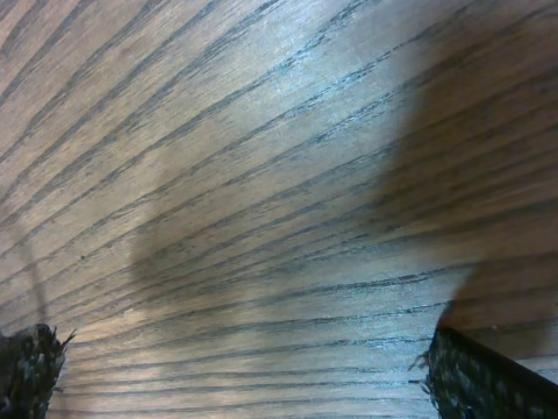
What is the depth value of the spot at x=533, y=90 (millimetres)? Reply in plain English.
The picture puts the spot at x=533, y=90 at a depth of 74 mm.
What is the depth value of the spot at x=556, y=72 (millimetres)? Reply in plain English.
The picture puts the spot at x=556, y=72 at a depth of 72 mm.
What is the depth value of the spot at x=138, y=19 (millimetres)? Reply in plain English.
The picture puts the spot at x=138, y=19 at a depth of 90 mm.
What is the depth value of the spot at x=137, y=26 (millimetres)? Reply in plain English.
The picture puts the spot at x=137, y=26 at a depth of 90 mm.
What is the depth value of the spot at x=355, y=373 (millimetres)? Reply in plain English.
The picture puts the spot at x=355, y=373 at a depth of 110 mm.
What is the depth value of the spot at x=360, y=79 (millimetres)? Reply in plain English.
The picture puts the spot at x=360, y=79 at a depth of 81 mm.
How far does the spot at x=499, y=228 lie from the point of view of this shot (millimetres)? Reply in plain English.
The depth of the spot at x=499, y=228 is 84 mm.
